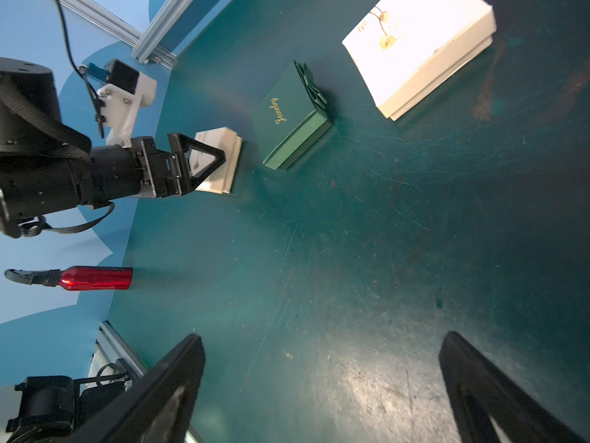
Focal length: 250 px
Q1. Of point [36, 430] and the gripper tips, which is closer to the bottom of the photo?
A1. Point [36, 430] is nearer the bottom of the photo than the gripper tips.

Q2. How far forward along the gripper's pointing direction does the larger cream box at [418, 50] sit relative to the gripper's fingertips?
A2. The remaining forward travel before the fingers are even with the larger cream box at [418, 50] is 15.3 cm.

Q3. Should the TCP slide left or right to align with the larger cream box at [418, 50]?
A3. Aligning the TCP with the larger cream box at [418, 50] requires a shift to the right.

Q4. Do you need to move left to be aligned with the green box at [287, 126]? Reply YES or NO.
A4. YES.

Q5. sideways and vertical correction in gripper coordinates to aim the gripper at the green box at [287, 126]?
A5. The alignment correction needed for the green box at [287, 126] in the gripper frame is 3.7 cm left and 4.7 cm up.

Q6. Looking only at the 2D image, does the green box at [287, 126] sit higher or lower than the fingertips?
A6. The green box at [287, 126] is higher in the 2D image.

